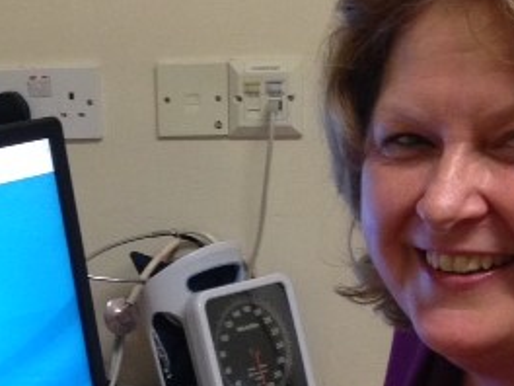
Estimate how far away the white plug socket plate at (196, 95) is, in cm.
176.9
